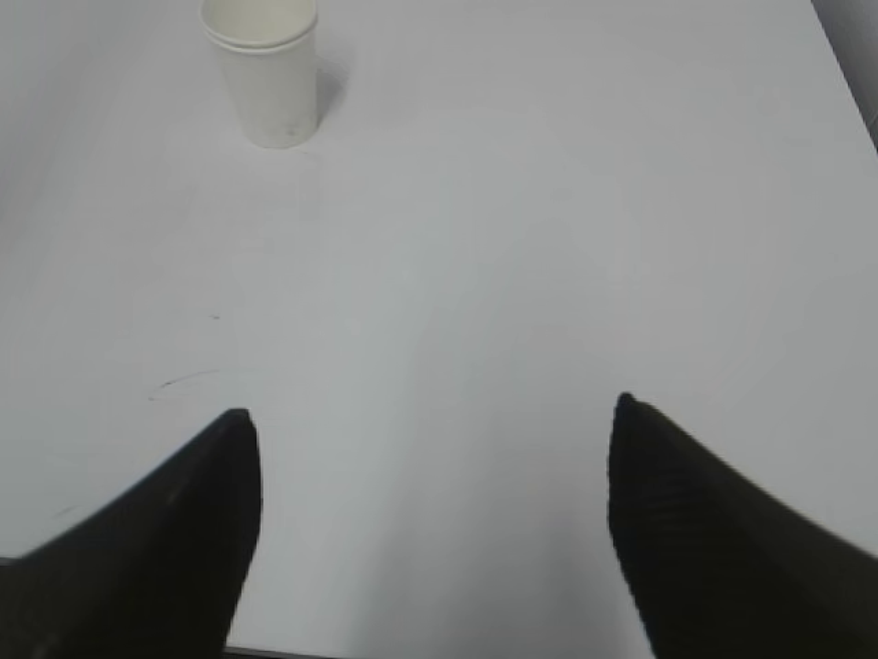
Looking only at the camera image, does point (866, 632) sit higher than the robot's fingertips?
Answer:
No.
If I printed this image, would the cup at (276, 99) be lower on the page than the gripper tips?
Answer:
No.
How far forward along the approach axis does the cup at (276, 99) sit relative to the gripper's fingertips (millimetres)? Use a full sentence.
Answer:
The axial distance from the jaws to the cup at (276, 99) is 354 mm.
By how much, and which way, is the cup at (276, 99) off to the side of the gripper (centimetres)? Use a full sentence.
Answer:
Taken left-right from the claw, the cup at (276, 99) is located 9.6 cm to the left.
